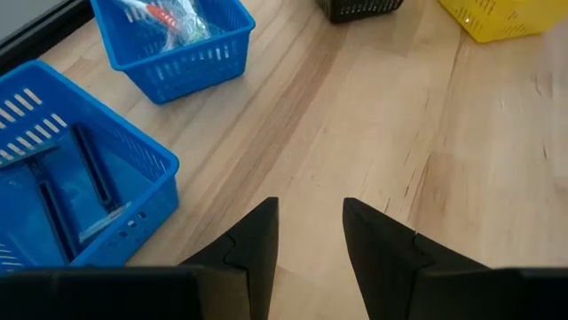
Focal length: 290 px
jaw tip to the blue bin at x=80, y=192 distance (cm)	19
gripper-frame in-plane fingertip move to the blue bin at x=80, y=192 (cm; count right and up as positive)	[-17, -4]
